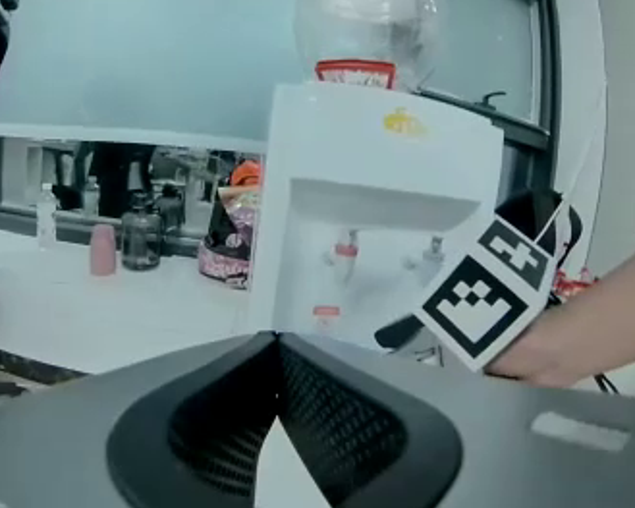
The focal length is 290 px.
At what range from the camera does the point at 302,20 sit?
1.093 ft

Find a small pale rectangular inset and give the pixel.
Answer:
(579, 431)

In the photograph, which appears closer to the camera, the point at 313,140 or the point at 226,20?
the point at 313,140

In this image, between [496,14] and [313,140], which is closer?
[313,140]

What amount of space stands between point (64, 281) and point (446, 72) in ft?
4.982

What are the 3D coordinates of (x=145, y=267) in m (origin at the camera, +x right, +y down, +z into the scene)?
(-0.497, 0.054, 0.770)

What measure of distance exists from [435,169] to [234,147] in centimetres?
78.2

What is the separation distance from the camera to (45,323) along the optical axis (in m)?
0.481

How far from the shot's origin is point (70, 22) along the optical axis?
1.968 ft

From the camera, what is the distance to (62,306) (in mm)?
540

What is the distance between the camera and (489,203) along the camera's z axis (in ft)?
1.136

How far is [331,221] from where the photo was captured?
33.8cm

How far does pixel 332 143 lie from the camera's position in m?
0.281

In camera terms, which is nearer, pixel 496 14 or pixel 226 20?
pixel 226 20

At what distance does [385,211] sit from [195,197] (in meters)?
0.878

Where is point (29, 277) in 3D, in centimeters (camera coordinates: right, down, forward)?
(-75.9, 10.0, 57.2)

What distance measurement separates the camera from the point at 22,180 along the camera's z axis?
795mm

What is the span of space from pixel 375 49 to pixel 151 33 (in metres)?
0.890
